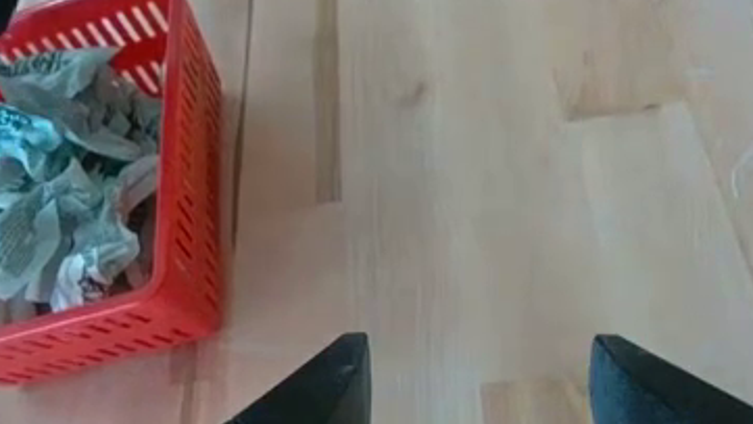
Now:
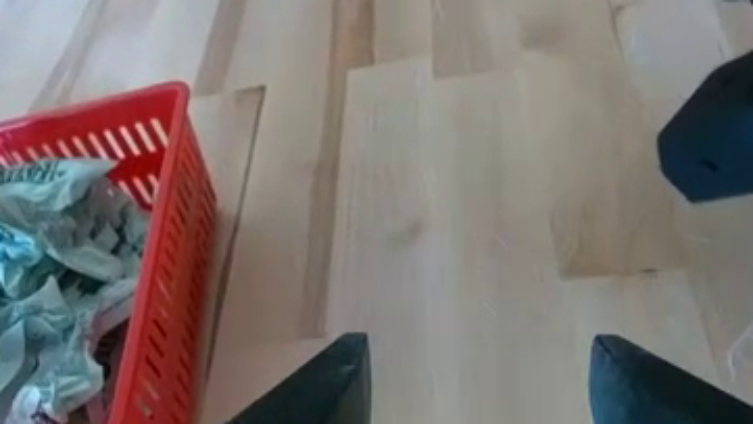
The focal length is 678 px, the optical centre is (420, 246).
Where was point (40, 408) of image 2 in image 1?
[86, 272]
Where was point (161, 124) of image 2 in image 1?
[158, 7]
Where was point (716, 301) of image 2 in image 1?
[717, 128]
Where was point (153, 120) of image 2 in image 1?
[149, 3]
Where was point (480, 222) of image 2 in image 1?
[483, 77]
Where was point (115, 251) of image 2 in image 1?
[129, 136]
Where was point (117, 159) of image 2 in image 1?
[119, 46]
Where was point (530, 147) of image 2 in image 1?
[527, 0]
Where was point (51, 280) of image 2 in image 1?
[74, 163]
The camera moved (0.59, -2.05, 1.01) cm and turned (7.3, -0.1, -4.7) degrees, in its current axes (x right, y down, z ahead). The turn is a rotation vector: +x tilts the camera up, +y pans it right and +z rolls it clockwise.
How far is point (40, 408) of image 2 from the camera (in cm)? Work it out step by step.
Same point in image 1: (86, 272)
Lens distortion: small
Without the rotation = (86, 272) rotated by (-7.3, 0.1, 4.7) degrees = (79, 331)
Shift in y = 331 - 408 = -77 px
Pixels from centre = 331 - 246 = 85 px
Depth = (focal length × move down - pixels from centre × move ahead) / shift = (678 × (-2.05) - 85 × 1.01) / (-77) = (-1389.9 - 85.85) / (-77) = -1475.75 / (-77) = 19.2 cm
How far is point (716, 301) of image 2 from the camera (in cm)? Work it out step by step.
Same point in image 1: (717, 128)
Lens distortion: small
Without the rotation = (717, 128) rotated by (-7.3, 0.1, 4.7) degrees = (720, 240)
Shift in y = 240 - 301 = -61 px
Pixels from centre = 240 - 246 = -6 px
Depth = (focal length × move down - pixels from centre × move ahead) / shift = (678 × (-2.05) - (-6) × 1.01) / (-61) = (-1389.9 - (-6.06)) / (-61) = -1383.84 / (-61) = 22.7 cm
